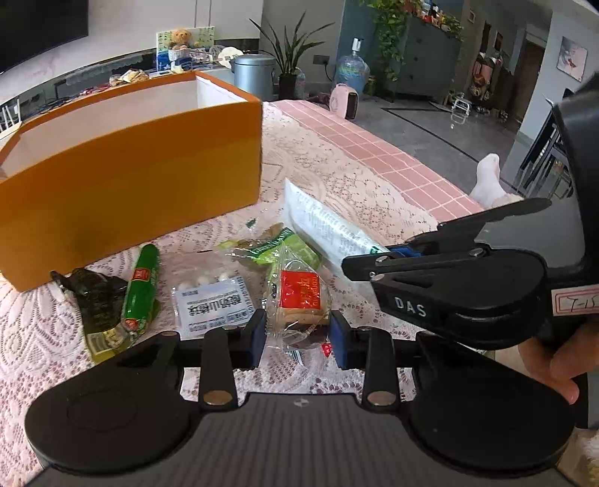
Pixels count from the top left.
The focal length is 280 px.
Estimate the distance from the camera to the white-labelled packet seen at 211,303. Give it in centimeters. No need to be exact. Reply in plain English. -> 19 cm from the camera.
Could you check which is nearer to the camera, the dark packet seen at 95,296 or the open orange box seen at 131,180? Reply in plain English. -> Going with the dark packet.
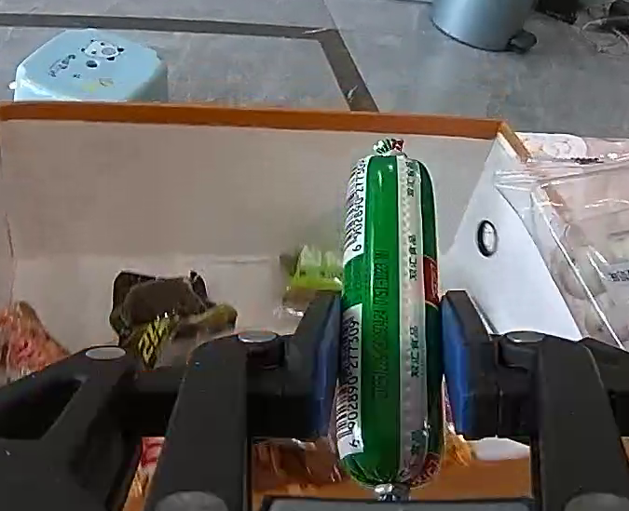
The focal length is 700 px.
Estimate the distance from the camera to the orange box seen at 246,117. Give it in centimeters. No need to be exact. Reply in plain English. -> 36 cm from the camera.
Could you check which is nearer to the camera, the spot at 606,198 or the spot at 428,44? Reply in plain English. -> Going with the spot at 606,198.
